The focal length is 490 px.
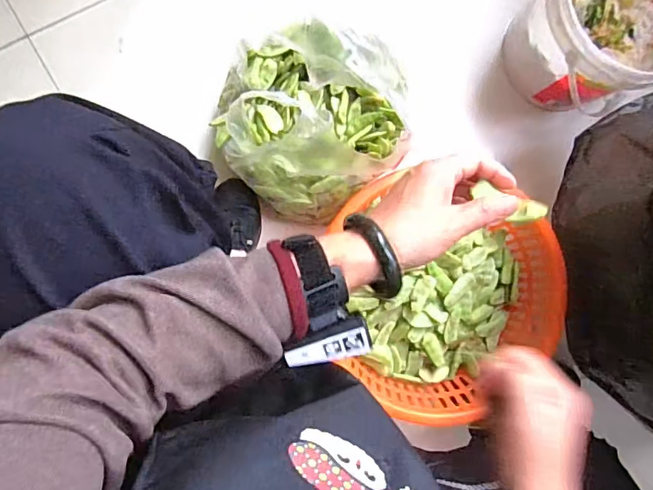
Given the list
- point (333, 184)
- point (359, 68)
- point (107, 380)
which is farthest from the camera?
point (333, 184)

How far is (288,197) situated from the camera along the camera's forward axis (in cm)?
71.1

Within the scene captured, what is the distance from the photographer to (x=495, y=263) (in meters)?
0.775

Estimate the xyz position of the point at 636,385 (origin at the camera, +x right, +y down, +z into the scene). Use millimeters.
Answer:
(397, 181, 613)

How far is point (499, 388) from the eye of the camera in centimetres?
33.4

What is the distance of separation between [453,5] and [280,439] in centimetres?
85.1

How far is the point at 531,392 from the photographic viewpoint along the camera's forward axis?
12.35 inches

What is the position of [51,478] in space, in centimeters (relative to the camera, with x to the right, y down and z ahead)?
(-11.2, 9.5, 19.7)

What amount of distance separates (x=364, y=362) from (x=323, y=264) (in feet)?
1.442

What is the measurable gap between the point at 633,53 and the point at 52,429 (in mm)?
867

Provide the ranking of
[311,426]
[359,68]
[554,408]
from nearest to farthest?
[311,426] → [554,408] → [359,68]

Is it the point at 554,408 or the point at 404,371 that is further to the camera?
the point at 404,371

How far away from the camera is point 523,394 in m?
0.316

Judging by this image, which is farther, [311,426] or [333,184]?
[333,184]

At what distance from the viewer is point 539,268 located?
0.743 metres

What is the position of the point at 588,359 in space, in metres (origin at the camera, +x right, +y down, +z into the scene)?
(0.385, 0.169, 0.706)

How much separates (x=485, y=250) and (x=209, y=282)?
54.2 centimetres

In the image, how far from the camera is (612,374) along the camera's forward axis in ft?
2.159

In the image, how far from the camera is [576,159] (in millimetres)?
704

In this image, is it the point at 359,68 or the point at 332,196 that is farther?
the point at 332,196

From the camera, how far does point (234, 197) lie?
30.68 inches

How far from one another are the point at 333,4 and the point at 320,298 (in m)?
0.737

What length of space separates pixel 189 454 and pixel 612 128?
65.5 centimetres
